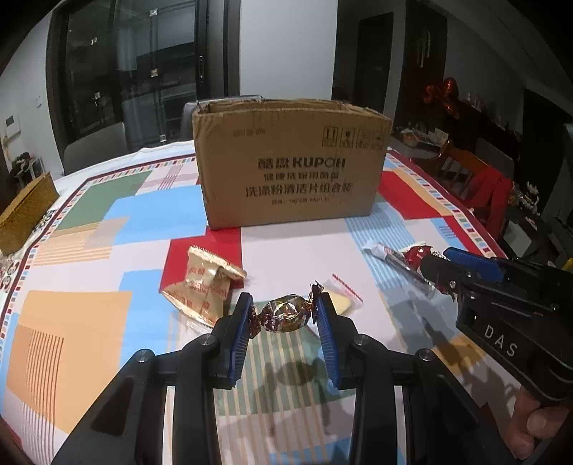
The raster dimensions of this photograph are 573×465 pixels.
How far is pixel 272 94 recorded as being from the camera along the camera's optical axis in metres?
1.14

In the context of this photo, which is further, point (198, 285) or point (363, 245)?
point (363, 245)

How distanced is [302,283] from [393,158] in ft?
1.68

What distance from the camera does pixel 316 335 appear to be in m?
0.18

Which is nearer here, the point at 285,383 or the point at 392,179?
the point at 285,383

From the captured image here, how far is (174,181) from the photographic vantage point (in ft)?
1.29

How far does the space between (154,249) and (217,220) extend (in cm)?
9.5

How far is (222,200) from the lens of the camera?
25.0 cm

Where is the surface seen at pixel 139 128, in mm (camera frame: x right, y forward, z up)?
(-1055, 1186, 839)

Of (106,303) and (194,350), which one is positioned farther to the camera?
(106,303)

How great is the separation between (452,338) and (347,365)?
0.20 meters

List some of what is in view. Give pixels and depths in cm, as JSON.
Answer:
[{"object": "foil candy", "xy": [287, 314], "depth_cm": 10.7}]

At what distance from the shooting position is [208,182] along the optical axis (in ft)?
0.76

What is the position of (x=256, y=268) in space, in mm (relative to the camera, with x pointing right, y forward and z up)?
(-30, 242, -27)

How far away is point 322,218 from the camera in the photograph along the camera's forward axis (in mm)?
300

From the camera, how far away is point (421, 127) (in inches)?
79.93

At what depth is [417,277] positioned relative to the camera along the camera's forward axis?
0.729 ft

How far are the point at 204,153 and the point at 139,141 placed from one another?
160.1 centimetres
